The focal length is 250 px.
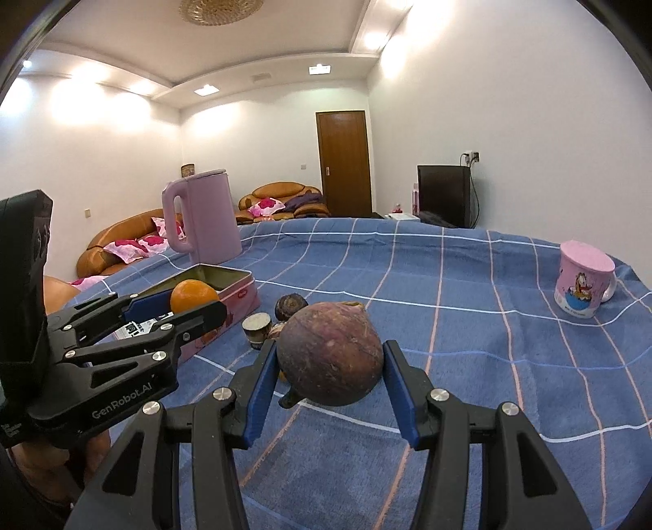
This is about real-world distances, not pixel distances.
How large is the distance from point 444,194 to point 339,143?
9.841 feet

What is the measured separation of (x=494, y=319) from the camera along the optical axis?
0.250m

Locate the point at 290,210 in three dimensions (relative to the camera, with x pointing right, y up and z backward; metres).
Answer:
(-0.557, 1.019, -3.500)

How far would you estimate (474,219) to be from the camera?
4.885ft

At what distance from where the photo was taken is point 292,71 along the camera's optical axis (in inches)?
116.09

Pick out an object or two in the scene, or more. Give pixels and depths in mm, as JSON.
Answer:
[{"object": "large purple-brown fruit", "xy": [331, 358], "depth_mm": 91}, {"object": "tin", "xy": [240, 292], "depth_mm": 305}]

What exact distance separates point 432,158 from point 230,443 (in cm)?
245.4

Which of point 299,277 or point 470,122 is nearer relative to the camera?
point 299,277

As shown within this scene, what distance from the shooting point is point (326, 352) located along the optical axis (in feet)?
0.303

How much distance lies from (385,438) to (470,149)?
6.119 ft

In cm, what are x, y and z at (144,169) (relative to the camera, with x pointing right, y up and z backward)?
(-272.5, 164.7, -268.8)

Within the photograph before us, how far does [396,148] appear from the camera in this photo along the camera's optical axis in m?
2.859

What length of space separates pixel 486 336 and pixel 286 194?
402.0 cm

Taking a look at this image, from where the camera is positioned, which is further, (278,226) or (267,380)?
(278,226)

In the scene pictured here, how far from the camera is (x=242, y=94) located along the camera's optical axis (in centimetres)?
341.3

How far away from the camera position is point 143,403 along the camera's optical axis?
7.7cm

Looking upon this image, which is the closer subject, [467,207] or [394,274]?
[394,274]

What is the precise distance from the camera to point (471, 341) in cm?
22.3
